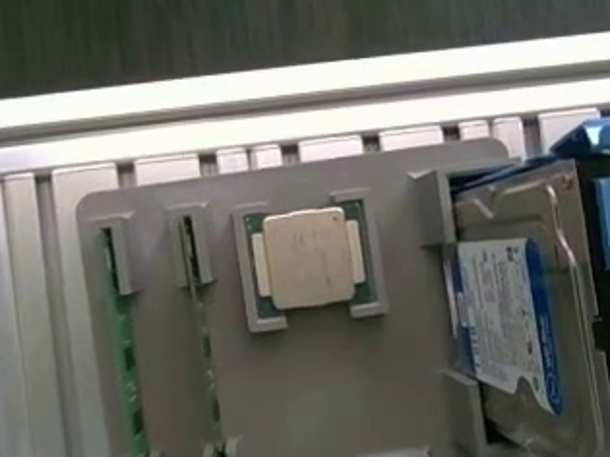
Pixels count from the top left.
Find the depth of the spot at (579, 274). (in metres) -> 0.227 metres
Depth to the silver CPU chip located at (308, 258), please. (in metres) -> 0.348 metres
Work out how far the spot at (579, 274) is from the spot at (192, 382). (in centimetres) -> 19.2 centimetres
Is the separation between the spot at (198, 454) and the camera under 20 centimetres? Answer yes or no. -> no
